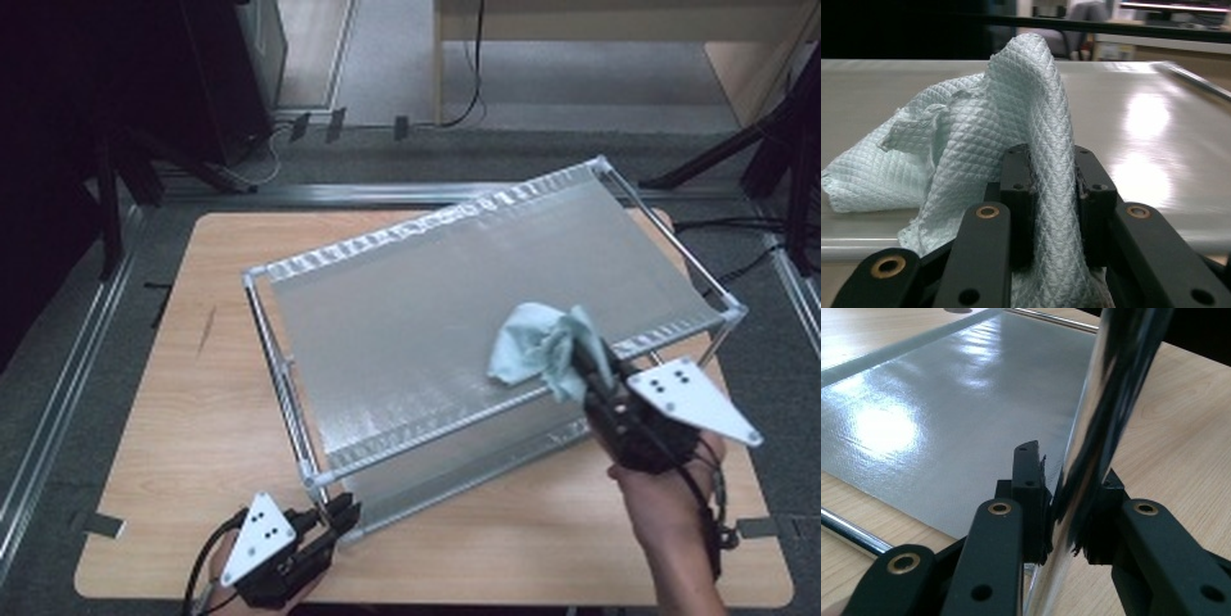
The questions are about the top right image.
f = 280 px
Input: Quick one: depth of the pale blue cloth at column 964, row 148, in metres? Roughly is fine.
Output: 0.11
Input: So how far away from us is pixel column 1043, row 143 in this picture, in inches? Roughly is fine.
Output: 4
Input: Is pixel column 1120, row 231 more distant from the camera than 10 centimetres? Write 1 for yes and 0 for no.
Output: 0
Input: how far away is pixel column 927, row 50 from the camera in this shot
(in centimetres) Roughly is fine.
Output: 148
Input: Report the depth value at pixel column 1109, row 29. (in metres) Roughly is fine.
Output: 1.33
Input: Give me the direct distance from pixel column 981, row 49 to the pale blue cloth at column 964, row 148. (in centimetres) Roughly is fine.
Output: 151
